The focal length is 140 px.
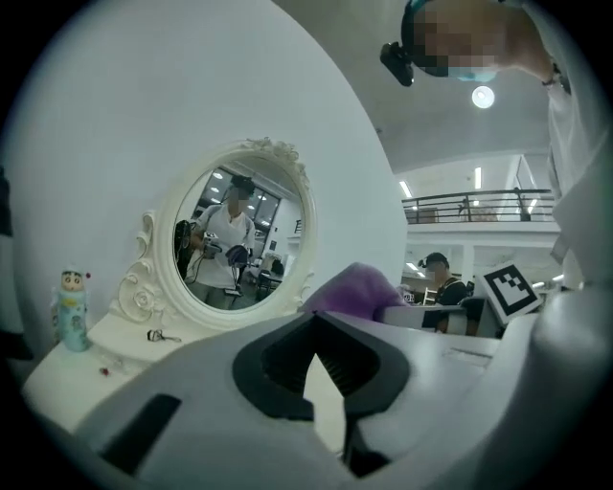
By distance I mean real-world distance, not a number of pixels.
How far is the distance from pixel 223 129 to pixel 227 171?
14.7cm

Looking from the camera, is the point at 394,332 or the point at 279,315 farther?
the point at 279,315

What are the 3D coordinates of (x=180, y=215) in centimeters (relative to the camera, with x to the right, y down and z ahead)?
(-38.7, -8.1, 35.0)

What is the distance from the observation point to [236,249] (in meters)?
0.47

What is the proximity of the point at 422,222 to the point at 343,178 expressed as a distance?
3.86m

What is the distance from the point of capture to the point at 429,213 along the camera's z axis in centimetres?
323.9

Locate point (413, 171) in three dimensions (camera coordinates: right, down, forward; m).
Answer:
(3.428, -2.335, 3.878)

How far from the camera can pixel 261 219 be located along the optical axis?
527 mm

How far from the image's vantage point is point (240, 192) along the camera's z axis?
1.551 feet

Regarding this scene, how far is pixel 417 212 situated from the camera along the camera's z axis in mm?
3466

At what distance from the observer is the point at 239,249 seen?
1.584 ft

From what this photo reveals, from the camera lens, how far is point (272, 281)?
56.0cm

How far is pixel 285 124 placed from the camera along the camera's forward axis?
51.4cm

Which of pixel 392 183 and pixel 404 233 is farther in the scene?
pixel 404 233

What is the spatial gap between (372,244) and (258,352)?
3.425 feet

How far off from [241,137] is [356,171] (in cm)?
70.3

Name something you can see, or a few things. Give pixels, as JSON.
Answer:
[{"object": "ceiling lamp", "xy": [482, 95]}]
